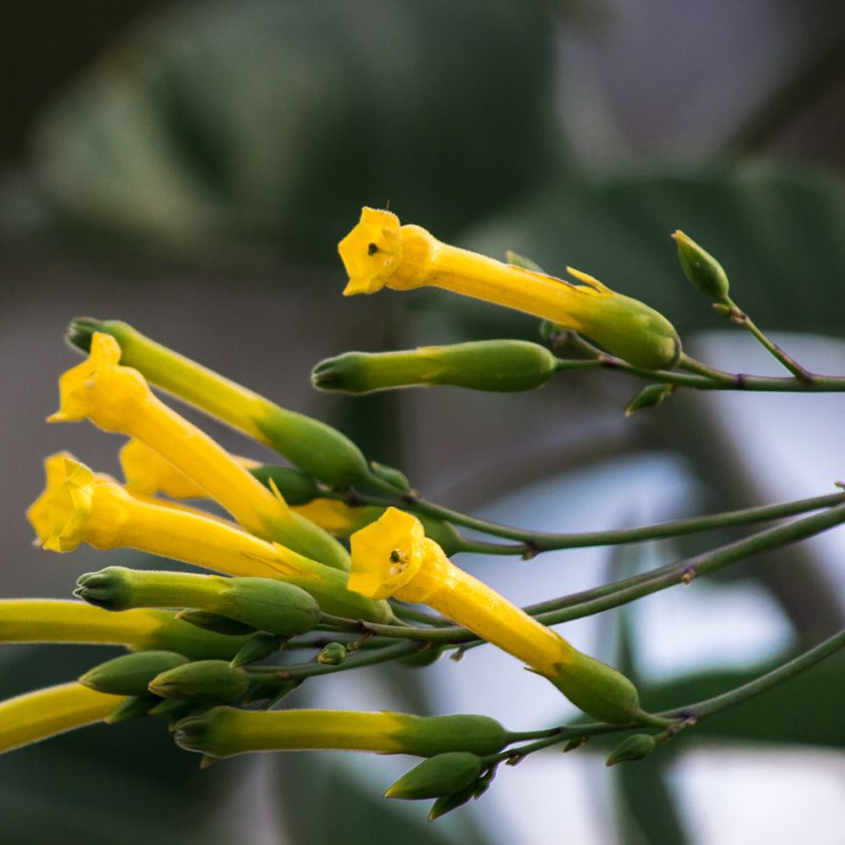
The star-shaped flower opening at (386, 554) sits 16.8 cm from the camera.
The flower tube at (180, 539) sits 18.5 cm from the camera.
The small green bud at (442, 367) sits 20.0 cm from the camera.
The elongated green bud at (338, 731) sits 19.0 cm from the camera.
The point at (494, 276) sits 19.1 cm from the camera.
